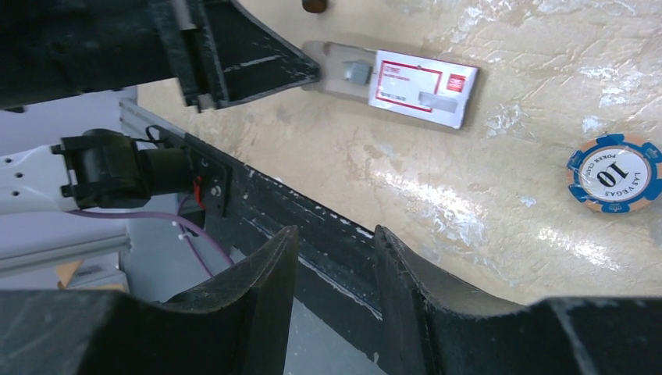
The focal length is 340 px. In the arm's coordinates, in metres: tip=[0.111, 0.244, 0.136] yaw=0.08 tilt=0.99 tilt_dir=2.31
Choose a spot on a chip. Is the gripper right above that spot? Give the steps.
Chip: at (614, 183)
Where the gripper would land: (456, 217)
Error right in the image ≈ 0.088 m
Error up in the image ≈ 0.029 m
Image right, in the arm's axes = (cos(yaw), sin(yaw)) = (cos(0.08), sin(0.08)) = (0.997, 0.080)
Image up, in the arm's axes = (-sin(yaw), cos(yaw)) = (-0.080, 0.997)
Move = error right · image right + error up · image up = 0.088 · (0.997, 0.080) + 0.029 · (-0.080, 0.997) = (0.085, 0.036) m
Goal = tip + move = (0.111, 0.244) + (0.085, 0.036) = (0.196, 0.280) m
Length of the move = √(0.085² + 0.036²) = 0.092 m
Lined up (within 0.02 m)? 0.092 ≥ 0.02, so no
